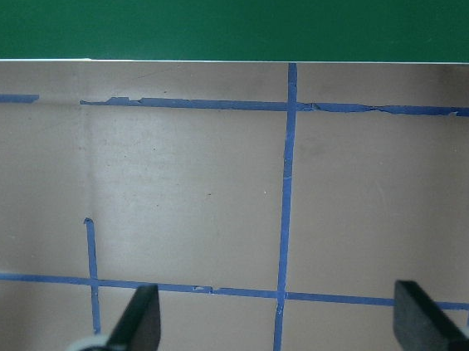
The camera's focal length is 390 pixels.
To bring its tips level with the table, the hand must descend 30.1 cm.
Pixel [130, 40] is 7.6 cm above the table.
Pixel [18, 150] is 0.0 cm above the table.
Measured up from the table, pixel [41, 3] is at 7.5 cm.
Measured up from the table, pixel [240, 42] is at 7.6 cm.
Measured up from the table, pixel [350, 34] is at 7.5 cm.
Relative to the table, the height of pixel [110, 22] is 7.6 cm.
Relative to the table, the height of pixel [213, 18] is 7.5 cm.
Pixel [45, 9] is 7.6 cm above the table.
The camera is 44.6 cm above the table.
